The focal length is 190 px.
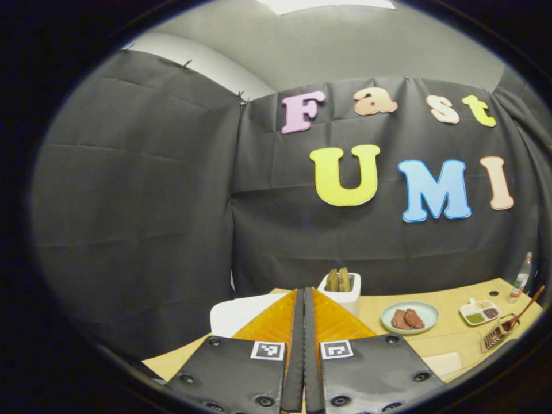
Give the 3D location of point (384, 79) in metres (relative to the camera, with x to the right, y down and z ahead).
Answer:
(0.627, -0.915, 0.716)

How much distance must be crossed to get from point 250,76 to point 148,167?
2.46m

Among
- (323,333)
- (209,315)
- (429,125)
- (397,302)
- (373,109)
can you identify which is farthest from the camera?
(209,315)

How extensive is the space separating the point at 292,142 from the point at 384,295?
3.254 ft

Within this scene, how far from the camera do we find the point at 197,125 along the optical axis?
3.037 ft

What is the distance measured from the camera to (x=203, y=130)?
970 mm

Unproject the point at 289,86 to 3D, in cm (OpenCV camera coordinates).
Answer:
(14.8, -238.1, 254.4)

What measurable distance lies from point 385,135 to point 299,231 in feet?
2.29

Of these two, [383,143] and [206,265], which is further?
[206,265]

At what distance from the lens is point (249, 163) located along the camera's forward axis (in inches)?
43.66

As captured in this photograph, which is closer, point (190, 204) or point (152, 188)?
point (152, 188)

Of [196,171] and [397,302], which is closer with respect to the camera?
[397,302]

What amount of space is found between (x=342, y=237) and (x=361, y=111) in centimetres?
77.5

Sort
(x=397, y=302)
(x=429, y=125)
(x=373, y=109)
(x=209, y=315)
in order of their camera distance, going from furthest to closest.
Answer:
1. (x=209, y=315)
2. (x=373, y=109)
3. (x=429, y=125)
4. (x=397, y=302)

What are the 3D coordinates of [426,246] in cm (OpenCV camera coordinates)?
(64.0, 19.7, 57.2)

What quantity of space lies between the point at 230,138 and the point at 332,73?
2237 mm

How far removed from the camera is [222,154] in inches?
43.50

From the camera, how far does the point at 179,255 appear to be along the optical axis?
0.79 metres

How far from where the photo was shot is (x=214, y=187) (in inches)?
40.92

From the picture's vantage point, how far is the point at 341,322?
8.2 centimetres

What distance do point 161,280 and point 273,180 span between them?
2.717 feet

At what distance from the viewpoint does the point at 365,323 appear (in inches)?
16.60

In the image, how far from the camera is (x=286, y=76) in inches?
87.97
